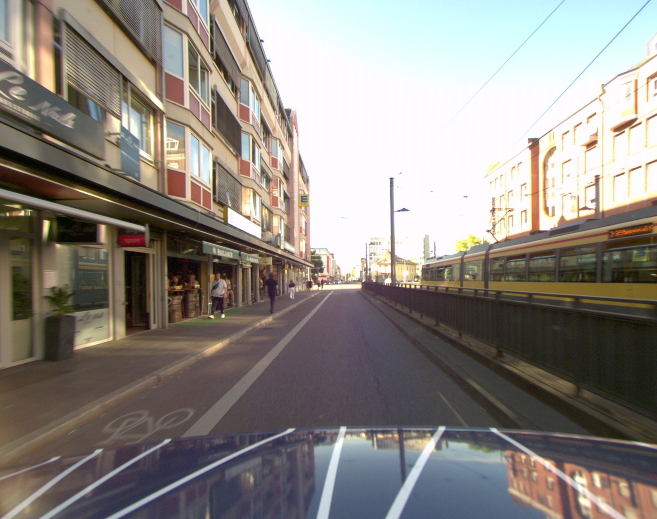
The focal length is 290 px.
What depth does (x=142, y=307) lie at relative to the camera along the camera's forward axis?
885 centimetres

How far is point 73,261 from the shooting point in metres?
6.42

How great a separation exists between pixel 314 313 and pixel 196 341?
24.0ft

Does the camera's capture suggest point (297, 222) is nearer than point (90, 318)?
No

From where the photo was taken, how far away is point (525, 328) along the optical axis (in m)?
3.33

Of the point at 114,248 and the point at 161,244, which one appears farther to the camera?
the point at 161,244

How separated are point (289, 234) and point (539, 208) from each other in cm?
2898

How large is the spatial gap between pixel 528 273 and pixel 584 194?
70.6 ft

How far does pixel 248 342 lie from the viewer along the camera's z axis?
27.2 ft

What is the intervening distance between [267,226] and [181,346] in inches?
620

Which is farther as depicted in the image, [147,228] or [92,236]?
[147,228]

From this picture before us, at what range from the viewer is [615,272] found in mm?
9837

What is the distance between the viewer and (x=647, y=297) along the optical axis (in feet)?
23.2

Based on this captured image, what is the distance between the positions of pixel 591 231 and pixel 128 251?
44.5ft

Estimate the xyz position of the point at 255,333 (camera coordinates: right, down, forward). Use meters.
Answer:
(-2.36, 2.45, 9.61)

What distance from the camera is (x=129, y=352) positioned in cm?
672

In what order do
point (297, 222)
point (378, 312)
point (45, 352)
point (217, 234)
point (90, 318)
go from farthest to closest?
point (297, 222)
point (378, 312)
point (217, 234)
point (90, 318)
point (45, 352)

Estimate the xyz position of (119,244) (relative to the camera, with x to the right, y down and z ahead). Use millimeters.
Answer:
(-4964, -342, 7326)

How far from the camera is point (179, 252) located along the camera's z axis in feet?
33.8

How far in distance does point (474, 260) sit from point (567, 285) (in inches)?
304

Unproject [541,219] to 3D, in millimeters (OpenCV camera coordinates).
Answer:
(24974, -4620, 33165)

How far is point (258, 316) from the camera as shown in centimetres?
1296

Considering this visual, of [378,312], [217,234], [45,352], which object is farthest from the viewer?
[378,312]
